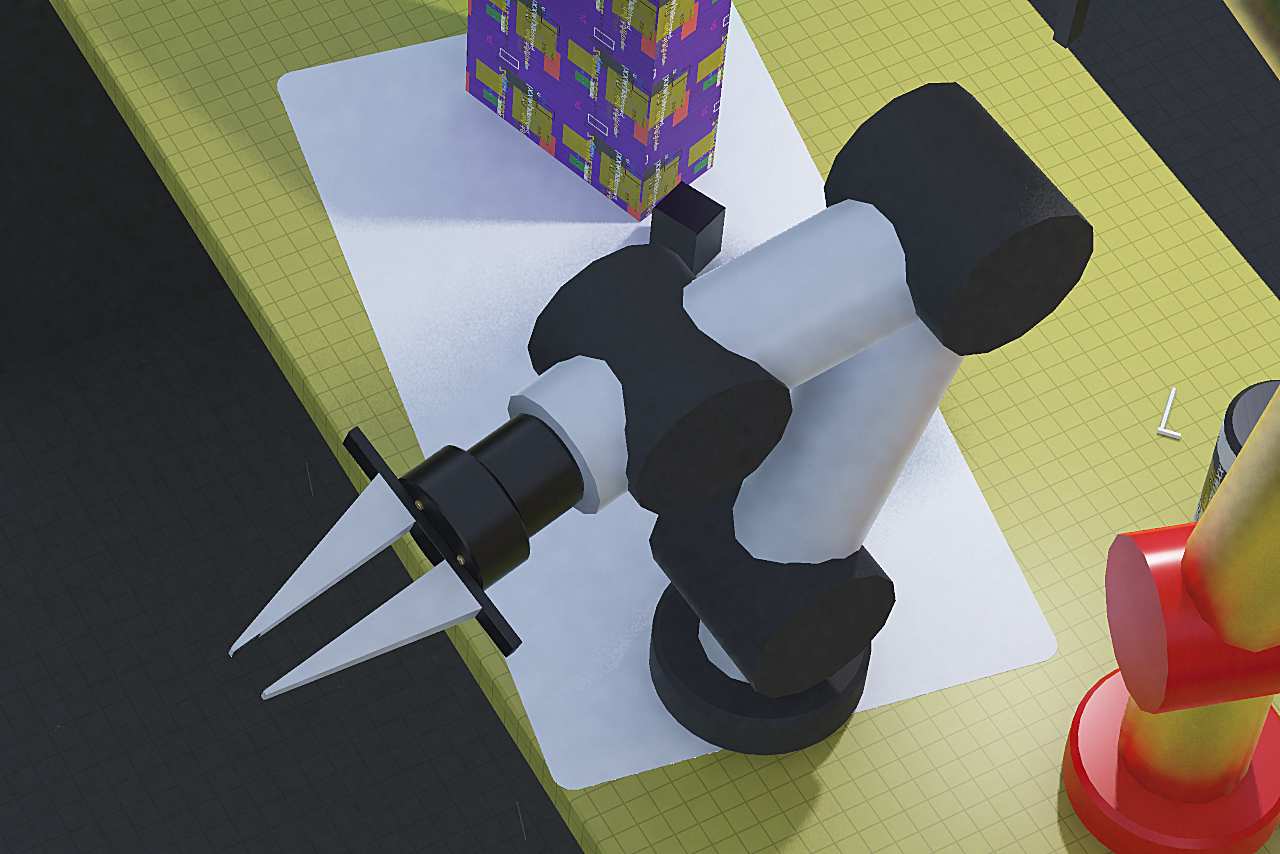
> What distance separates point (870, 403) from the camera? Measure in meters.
1.86 meters
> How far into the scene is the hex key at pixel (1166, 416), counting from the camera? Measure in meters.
2.19 meters
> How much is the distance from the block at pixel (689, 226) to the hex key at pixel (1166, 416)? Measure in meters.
0.31 meters
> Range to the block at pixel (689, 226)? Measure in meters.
2.20 meters
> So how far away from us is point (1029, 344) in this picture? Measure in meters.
2.22 meters
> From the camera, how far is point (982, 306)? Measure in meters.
1.80 meters
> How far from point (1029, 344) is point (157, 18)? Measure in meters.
0.60 meters
